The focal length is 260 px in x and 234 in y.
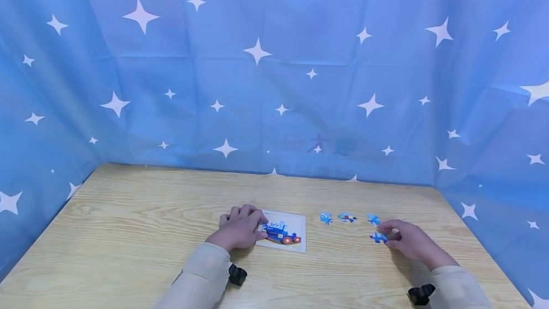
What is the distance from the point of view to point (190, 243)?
540mm

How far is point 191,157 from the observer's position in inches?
27.54

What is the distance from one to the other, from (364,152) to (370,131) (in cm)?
6.9

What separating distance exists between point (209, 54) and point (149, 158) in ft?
1.158

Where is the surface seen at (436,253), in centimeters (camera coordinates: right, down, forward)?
(29.8, 20.3, 49.5)

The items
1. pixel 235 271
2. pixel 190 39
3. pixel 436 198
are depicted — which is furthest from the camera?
pixel 436 198

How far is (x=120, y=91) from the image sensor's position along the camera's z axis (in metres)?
0.544

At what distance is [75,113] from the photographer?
1.795 ft

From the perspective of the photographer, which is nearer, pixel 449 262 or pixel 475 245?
pixel 449 262

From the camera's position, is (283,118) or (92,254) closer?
(92,254)

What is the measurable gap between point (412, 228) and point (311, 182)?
0.279 meters

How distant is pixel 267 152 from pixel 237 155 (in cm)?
8.5

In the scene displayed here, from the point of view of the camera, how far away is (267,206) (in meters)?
0.656

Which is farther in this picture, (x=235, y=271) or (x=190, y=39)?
(x=190, y=39)

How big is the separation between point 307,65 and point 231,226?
0.414 m

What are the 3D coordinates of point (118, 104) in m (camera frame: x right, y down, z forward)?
(-0.342, -0.122, 0.552)

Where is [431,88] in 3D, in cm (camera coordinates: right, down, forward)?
(36.4, -16.8, 63.3)

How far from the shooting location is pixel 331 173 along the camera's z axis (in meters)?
0.769

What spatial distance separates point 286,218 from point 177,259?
0.260m

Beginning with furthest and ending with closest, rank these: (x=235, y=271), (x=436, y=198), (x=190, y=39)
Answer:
(x=436, y=198) > (x=190, y=39) > (x=235, y=271)

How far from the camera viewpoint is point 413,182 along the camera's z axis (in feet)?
2.610

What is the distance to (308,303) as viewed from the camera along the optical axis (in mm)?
474

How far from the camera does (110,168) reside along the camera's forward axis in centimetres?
68.8
